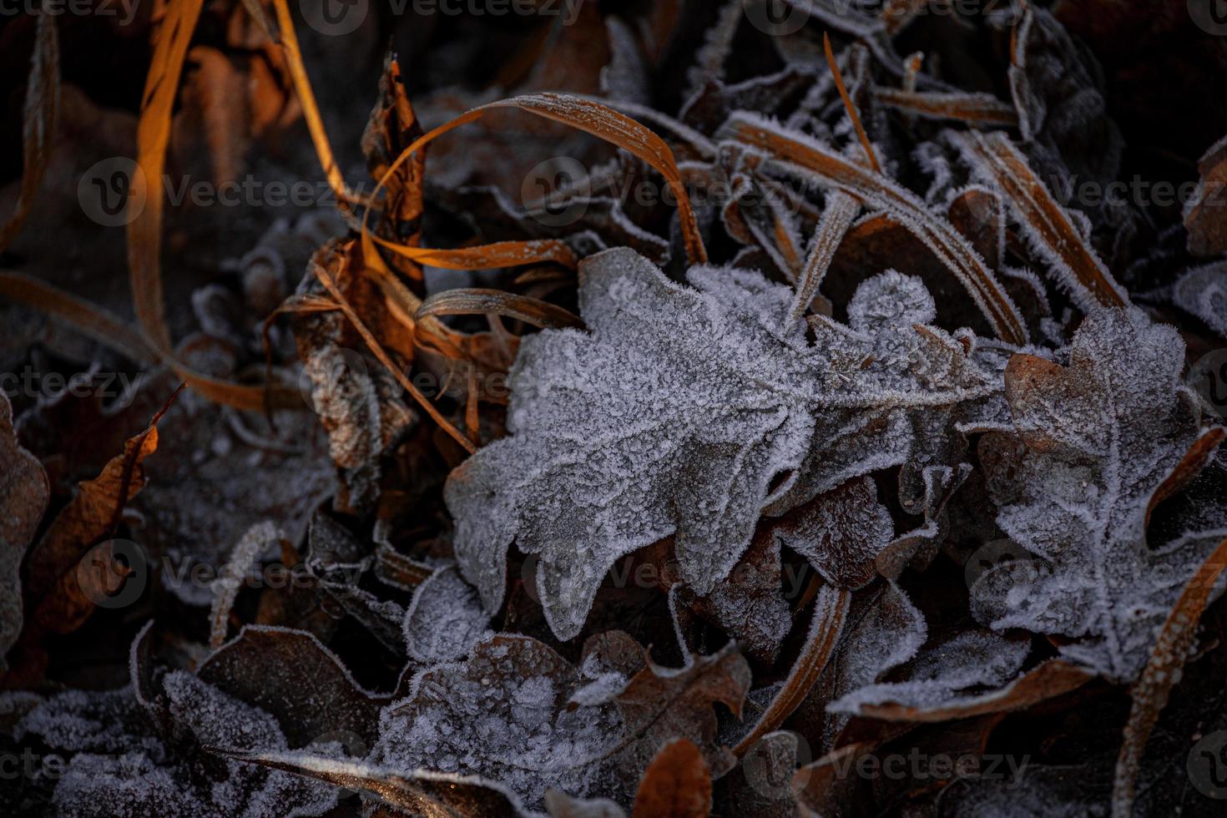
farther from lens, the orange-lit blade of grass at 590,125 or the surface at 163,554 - The surface at 163,554
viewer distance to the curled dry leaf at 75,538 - 22 cm
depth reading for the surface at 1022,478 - 18 cm
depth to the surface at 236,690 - 20 cm
